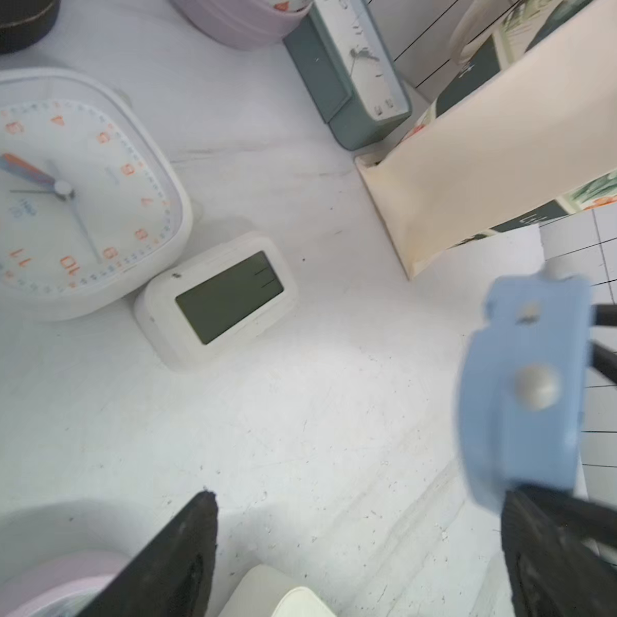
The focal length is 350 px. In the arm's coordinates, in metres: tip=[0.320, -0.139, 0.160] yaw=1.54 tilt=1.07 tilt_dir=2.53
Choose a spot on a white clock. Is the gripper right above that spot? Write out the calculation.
White clock: at (31, 181)
Going straight down, the gripper lands at: (169, 476)
Offset right in the image: about -0.087 m
Offset up in the image: about 0.113 m
Image right, in the arm's axes = (cos(yaw), sin(yaw)) = (cos(1.54), sin(1.54)) = (0.031, 1.000)
Image up, in the arm's axes = (-sin(yaw), cos(yaw)) = (-1.000, 0.031)
Move = offset right * image right + offset up * image up = -0.087 * (0.031, 1.000) + 0.113 * (-1.000, 0.031) = (-0.116, -0.083) m
Target = tip + move = (0.320, -0.139) + (-0.116, -0.083) = (0.204, -0.222) m
Distance to move = sqrt((-0.116)^2 + (-0.083)^2) = 0.143 m
Lined up (within 0.02 m)? 0.143 >= 0.02, so no
